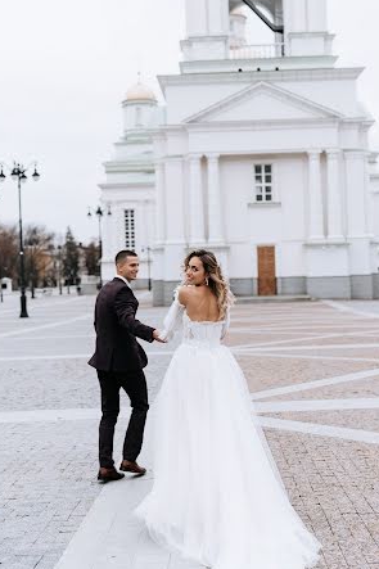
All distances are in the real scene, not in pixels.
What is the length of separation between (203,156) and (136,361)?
112 ft

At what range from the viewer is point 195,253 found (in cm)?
600

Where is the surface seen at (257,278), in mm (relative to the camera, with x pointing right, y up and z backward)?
(3416, 324, -41891)

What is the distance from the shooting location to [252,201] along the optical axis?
136ft

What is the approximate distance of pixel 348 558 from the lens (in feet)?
17.5

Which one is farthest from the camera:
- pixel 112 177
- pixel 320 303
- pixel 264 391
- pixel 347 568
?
pixel 112 177

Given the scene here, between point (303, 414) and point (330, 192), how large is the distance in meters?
31.4

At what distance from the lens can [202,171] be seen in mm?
41145

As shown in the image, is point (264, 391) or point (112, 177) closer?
point (264, 391)

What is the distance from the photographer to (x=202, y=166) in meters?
41.1

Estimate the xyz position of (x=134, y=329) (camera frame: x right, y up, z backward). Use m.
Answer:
(-0.45, -0.37, -6.89)

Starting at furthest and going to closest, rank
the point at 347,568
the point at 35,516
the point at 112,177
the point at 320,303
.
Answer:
1. the point at 112,177
2. the point at 320,303
3. the point at 35,516
4. the point at 347,568

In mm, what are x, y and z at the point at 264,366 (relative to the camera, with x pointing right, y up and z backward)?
(1351, -1488, -15199)

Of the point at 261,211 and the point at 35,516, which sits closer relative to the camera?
the point at 35,516

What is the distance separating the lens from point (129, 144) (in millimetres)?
77912

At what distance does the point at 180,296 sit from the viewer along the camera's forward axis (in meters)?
5.98

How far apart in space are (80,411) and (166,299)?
2985 cm

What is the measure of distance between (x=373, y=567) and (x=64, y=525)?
232cm

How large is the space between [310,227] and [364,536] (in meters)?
35.7

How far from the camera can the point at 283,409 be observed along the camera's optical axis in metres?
10.7

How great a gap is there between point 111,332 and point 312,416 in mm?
3731

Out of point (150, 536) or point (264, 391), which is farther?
point (264, 391)

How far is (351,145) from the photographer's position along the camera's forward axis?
41.4 meters
